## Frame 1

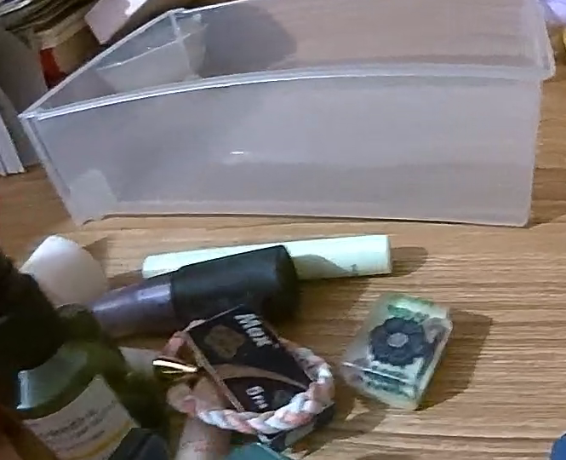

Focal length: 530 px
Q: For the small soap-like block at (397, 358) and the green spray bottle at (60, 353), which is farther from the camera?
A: The small soap-like block
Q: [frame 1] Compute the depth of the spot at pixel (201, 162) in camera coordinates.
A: 247 millimeters
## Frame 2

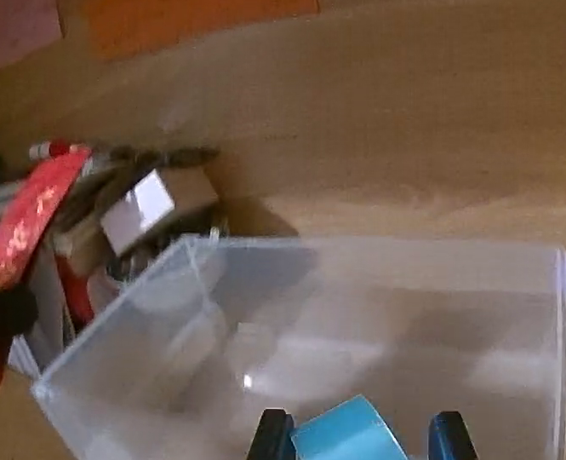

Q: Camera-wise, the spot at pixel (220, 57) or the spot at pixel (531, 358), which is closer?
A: The spot at pixel (531, 358)
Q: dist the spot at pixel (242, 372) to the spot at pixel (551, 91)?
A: 291 millimeters
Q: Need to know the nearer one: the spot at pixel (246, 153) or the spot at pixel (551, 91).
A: The spot at pixel (551, 91)
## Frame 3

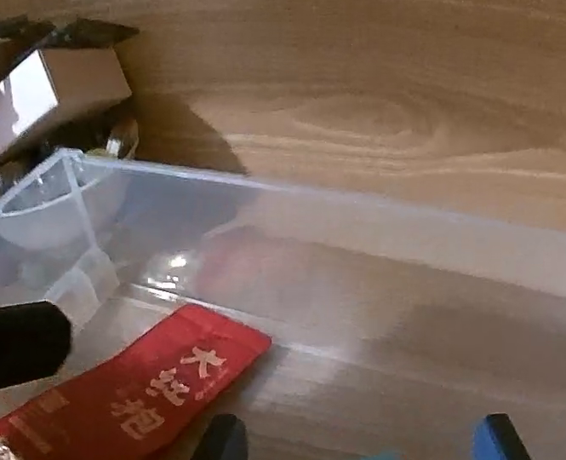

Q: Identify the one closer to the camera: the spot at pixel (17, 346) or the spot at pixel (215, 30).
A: The spot at pixel (17, 346)
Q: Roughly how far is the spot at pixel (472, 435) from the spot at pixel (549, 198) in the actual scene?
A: 149 millimeters
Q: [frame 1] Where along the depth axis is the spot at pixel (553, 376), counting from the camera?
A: 149 millimeters
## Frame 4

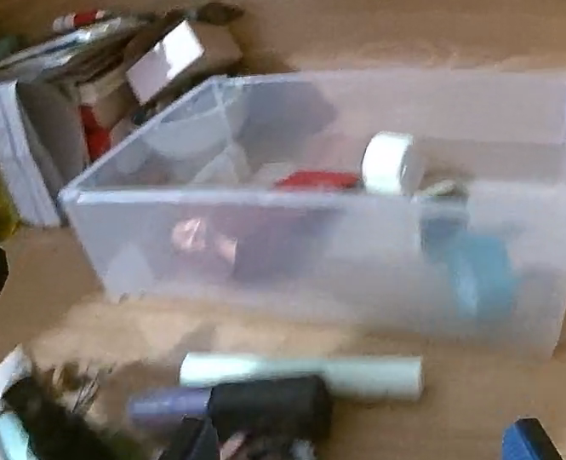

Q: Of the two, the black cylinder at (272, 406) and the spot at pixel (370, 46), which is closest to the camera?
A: The black cylinder at (272, 406)
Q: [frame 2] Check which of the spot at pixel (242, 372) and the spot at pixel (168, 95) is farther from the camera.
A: The spot at pixel (168, 95)
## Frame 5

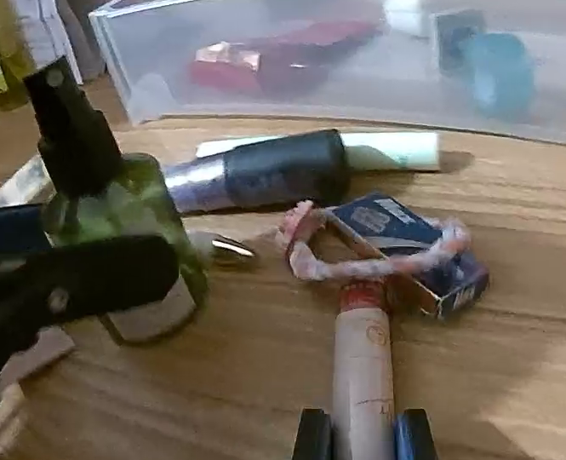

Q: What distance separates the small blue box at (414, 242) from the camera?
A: 158 millimeters
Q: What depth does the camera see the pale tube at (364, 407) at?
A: 114 millimeters
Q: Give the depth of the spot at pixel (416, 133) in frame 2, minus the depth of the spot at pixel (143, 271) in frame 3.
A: 114 millimeters
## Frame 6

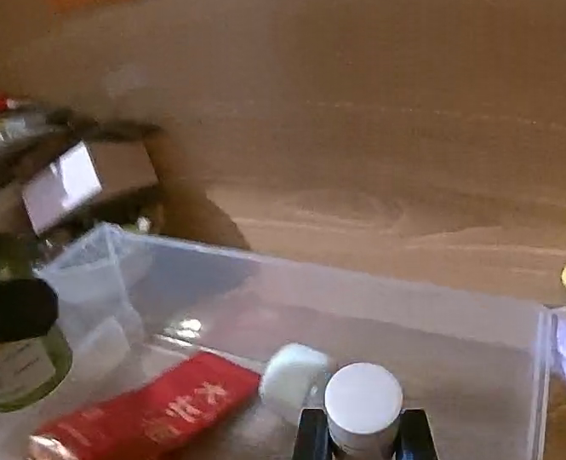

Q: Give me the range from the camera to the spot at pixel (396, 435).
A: 101 millimeters
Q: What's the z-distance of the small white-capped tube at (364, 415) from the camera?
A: 97 millimeters
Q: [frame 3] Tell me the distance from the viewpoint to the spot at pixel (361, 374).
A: 214 millimeters
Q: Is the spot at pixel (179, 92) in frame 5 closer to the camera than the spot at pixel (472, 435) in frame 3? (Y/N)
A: N
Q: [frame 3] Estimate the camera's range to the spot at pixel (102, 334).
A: 245 millimeters
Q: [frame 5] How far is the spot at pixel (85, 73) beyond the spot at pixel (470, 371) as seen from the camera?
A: 287 millimeters
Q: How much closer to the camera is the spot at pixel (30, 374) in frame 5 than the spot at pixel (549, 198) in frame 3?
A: 90 millimeters
